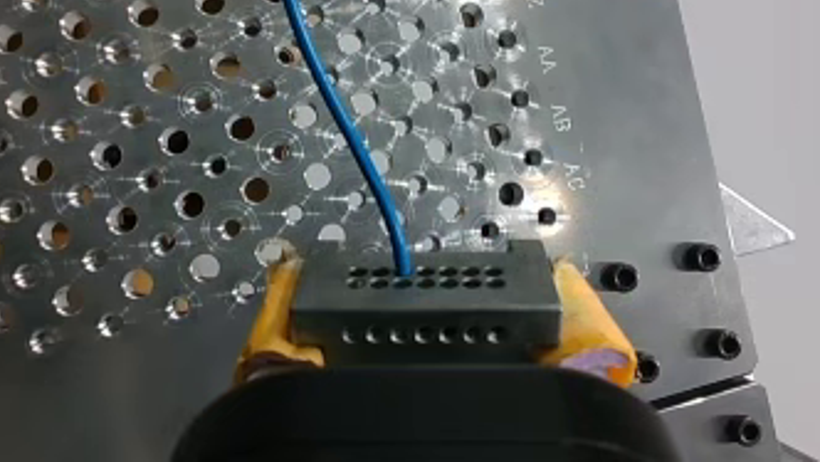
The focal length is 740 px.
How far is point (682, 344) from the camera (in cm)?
25.3
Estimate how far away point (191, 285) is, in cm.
22.9
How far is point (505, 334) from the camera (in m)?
0.114
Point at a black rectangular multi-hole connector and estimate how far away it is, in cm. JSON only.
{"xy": [470, 312], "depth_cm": 11.3}
